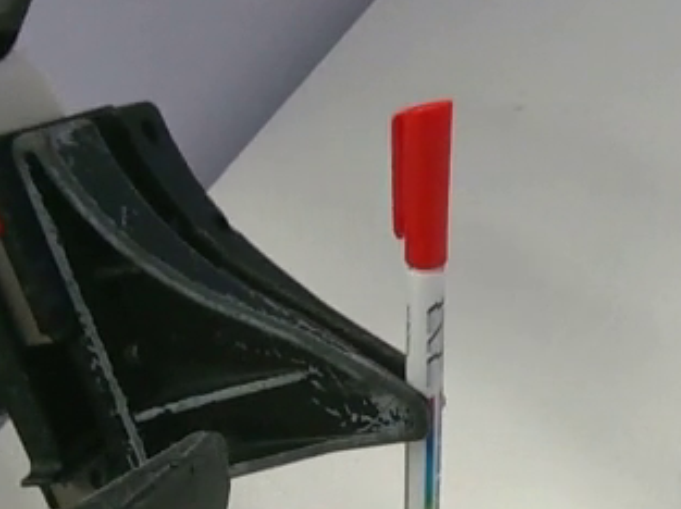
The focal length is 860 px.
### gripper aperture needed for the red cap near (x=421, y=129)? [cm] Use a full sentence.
A gripper closing on the red cap near (x=421, y=129) needs an opening of about 1.3cm.

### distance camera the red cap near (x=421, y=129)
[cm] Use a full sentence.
The z-distance from the camera to the red cap near (x=421, y=129) is 19.3cm.

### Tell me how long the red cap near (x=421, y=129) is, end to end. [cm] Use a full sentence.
The longest visible dimension of the red cap near (x=421, y=129) is 3.9cm.

